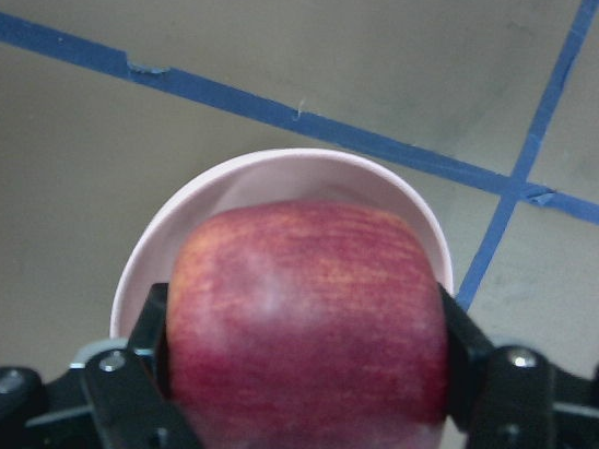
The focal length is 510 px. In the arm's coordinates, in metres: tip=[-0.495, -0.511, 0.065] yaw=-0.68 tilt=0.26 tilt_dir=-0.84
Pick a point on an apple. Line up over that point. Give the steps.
Apple: at (306, 328)
Spot straight below the gripper: (295, 308)
Error right in the picture ~ -0.012 m (as if seen from straight overhead; perspective puts the point's pixel right of the landing spot)
Error up in the picture ~ 0.019 m (as if seen from straight overhead; perspective puts the point's pixel below the landing spot)
Picture right, in the arm's axes = (cos(yaw), sin(yaw)) = (cos(-0.68), sin(-0.68)) = (0.778, -0.629)
Picture up, in the arm's axes = (-sin(yaw), cos(yaw)) = (0.629, 0.778)
Move = error right * picture right + error up * picture up = -0.012 * (0.778, -0.629) + 0.019 * (0.629, 0.778) = (0.003, 0.022) m
Goal = tip + move = (-0.495, -0.511) + (0.003, 0.022) = (-0.492, -0.489) m
Length of the move = sqrt(0.003**2 + 0.022**2) = 0.022 m
Lined up already (within 0.02 m)? 0.022 >= 0.02, so no
